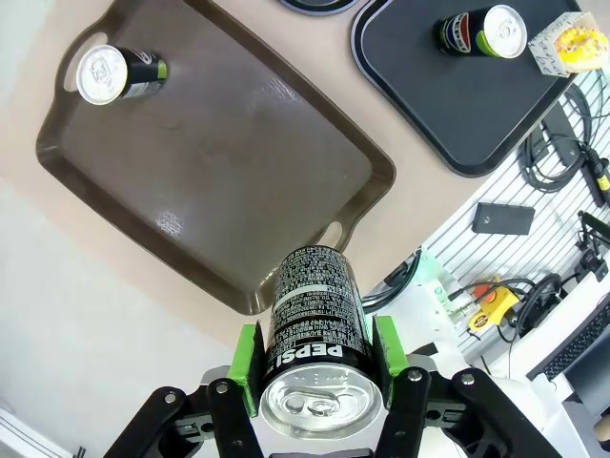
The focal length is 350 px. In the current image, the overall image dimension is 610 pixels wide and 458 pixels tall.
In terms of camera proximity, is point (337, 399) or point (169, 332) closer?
point (337, 399)

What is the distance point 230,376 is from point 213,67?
0.34m

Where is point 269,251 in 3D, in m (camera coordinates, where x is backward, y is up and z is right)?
(-0.453, -0.023, -0.047)

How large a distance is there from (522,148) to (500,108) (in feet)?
0.75

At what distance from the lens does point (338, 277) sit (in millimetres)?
169

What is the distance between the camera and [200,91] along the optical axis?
0.35m

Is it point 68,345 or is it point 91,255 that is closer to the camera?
point 91,255

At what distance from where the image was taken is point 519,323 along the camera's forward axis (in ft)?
2.24

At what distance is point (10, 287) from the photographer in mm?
467

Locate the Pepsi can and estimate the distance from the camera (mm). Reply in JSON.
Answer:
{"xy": [315, 301], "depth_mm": 147}

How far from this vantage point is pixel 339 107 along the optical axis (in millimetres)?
375

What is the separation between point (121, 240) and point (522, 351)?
931 mm

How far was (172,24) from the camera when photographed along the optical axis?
31.5 centimetres

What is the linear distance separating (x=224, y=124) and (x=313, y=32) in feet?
0.47

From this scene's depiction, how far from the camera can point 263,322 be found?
51.4cm

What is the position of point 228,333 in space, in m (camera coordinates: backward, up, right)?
(-0.518, -0.156, -0.120)

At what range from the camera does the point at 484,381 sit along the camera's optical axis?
0.303 ft

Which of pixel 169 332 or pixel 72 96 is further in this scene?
pixel 169 332
